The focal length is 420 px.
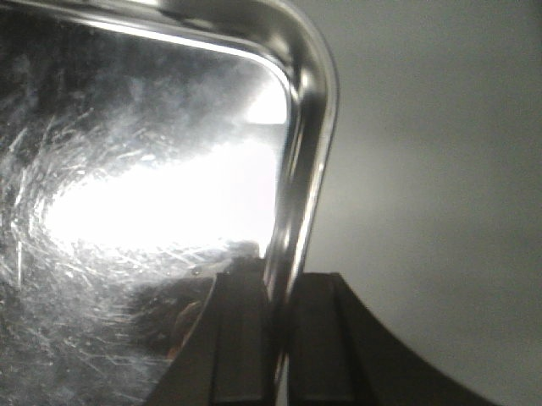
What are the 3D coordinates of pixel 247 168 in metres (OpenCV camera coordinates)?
(-0.007, -0.006, 0.130)

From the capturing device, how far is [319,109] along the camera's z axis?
13.9 cm

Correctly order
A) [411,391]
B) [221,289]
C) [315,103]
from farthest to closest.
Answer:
[315,103] → [221,289] → [411,391]

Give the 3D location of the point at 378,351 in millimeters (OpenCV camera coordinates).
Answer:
(19, 29, 76)

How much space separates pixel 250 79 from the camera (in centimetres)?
13.2

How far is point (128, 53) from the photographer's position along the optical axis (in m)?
0.128

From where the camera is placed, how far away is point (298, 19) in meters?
0.131

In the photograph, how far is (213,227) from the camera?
0.128 metres

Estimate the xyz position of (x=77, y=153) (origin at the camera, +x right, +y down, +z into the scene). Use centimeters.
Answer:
(-5.7, -1.0, 12.5)

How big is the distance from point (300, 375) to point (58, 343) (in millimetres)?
82

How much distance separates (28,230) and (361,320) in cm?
9.7

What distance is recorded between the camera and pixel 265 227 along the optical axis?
0.430ft

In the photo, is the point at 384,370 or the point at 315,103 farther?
the point at 315,103

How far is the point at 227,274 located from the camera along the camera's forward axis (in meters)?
0.115

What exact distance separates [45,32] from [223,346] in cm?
10.6

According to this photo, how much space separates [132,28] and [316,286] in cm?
9.4

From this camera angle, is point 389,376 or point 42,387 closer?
point 389,376

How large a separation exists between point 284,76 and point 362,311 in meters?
0.077

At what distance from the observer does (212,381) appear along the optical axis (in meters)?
0.073

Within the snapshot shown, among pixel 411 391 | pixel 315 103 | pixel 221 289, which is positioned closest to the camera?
pixel 411 391

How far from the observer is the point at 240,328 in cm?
8.7

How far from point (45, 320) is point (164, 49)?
0.088 metres
